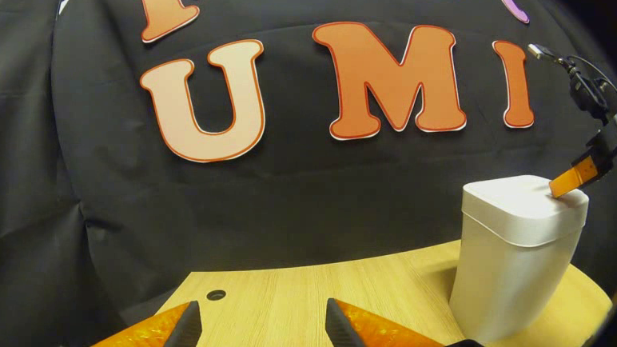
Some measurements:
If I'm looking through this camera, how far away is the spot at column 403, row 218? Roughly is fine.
62 centimeters
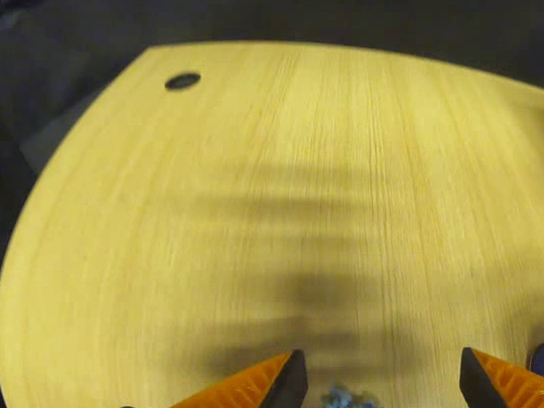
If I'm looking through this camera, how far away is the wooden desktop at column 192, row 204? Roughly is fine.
33 centimeters
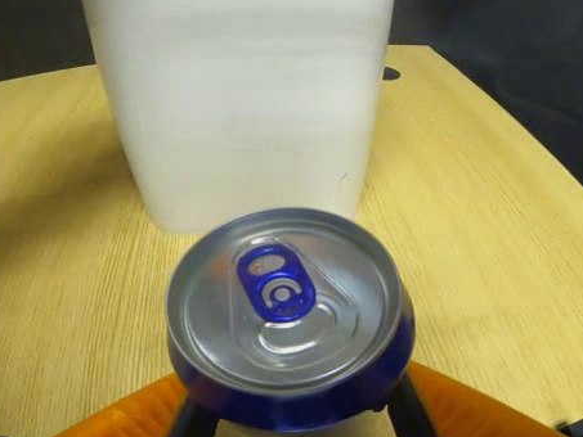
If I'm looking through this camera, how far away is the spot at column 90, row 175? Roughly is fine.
35 centimeters
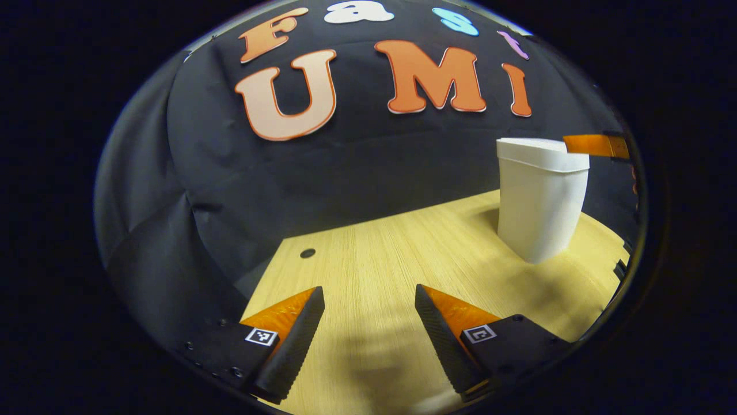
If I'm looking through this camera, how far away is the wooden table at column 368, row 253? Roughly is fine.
46 centimeters
